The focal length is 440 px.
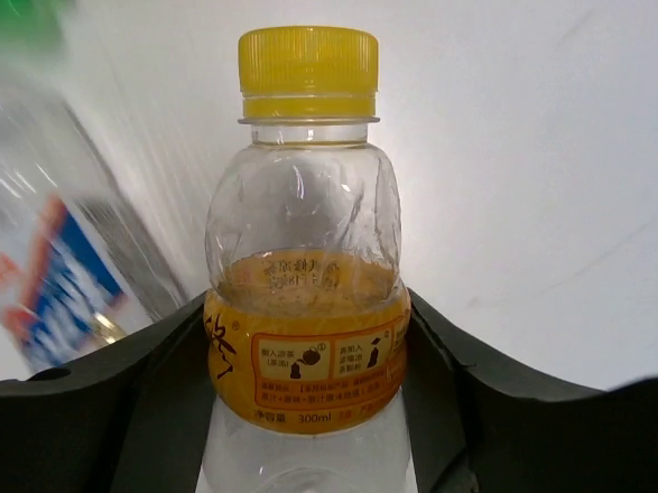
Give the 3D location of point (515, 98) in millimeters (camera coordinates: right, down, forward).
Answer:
(106, -85, 249)

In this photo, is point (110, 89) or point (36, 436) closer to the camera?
point (36, 436)

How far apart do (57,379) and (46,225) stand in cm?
14.0

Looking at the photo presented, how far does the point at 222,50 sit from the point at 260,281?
186mm

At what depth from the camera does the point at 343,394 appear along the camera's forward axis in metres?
0.101

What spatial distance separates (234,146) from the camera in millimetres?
246

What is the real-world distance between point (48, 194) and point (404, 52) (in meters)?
0.214

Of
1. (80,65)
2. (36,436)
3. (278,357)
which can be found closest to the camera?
(36,436)

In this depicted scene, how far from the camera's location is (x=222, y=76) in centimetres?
24.3

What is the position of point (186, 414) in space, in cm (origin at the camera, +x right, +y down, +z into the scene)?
(-3.5, 4.1, 10.8)

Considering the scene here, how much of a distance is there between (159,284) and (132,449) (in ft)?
0.449

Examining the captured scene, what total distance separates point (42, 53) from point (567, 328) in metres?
0.338

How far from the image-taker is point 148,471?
8.6 centimetres

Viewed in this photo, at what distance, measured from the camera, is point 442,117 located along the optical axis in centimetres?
24.8

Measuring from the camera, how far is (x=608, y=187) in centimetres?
25.5

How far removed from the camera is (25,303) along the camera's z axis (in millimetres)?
185

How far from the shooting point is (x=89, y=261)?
19.0 cm

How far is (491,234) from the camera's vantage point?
25.5 cm

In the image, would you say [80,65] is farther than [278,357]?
Yes

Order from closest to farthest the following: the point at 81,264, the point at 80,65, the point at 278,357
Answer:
1. the point at 278,357
2. the point at 81,264
3. the point at 80,65

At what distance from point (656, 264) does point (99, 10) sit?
1.152ft

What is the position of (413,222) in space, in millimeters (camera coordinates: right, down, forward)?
(48, -14, 253)

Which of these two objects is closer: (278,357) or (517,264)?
(278,357)
